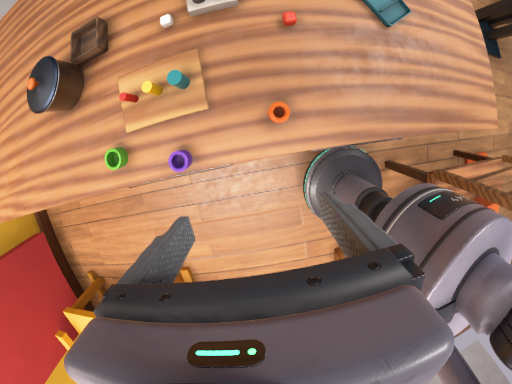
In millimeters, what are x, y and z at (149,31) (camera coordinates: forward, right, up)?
(350, -227, 342)

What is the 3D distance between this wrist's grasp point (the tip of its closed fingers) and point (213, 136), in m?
0.277

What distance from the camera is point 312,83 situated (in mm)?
384

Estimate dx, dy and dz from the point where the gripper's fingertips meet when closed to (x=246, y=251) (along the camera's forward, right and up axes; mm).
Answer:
(1260, -62, -374)

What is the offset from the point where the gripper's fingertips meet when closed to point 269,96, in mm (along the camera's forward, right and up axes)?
(209, 27, 202)

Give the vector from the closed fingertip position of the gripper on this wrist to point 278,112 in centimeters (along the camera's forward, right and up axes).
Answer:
(21.6, 4.3, 17.1)

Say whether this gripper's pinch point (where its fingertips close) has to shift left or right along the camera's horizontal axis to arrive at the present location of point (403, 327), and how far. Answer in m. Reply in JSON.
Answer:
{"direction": "right", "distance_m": 0.035}

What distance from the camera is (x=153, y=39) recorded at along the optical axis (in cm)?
35.7

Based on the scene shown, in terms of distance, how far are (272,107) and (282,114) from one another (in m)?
0.038

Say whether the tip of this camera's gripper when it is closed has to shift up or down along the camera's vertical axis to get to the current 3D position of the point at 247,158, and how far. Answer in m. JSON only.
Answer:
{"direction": "up", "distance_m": 0.086}

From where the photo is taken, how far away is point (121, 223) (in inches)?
55.42

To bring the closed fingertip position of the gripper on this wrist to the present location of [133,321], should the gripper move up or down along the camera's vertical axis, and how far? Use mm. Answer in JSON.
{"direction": "down", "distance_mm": 20}

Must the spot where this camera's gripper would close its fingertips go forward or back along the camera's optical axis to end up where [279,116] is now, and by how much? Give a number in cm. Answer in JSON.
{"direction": "forward", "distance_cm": 21.8}

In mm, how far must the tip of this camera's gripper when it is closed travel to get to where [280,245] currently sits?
1297

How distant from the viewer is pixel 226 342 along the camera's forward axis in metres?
0.045

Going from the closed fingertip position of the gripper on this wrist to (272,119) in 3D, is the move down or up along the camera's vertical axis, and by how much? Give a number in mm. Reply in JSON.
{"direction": "up", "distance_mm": 149}

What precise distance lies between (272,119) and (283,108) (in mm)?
30

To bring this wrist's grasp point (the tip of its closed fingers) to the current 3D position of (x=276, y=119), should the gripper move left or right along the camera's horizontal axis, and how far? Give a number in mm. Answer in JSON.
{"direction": "right", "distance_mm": 37}

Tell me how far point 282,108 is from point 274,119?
32mm

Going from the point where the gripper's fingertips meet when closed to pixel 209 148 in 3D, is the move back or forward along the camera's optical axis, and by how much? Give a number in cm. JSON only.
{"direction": "forward", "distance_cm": 23.8}
